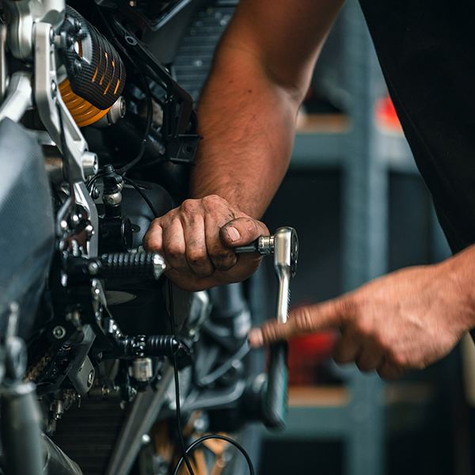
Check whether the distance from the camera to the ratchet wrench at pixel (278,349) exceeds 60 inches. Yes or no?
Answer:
No
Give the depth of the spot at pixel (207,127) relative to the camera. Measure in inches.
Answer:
41.9 inches
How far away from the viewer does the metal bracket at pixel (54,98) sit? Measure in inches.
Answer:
29.4 inches
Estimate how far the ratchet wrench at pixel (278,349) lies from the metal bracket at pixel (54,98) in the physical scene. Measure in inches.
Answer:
12.0 inches
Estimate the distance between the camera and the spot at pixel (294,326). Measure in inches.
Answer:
30.0 inches
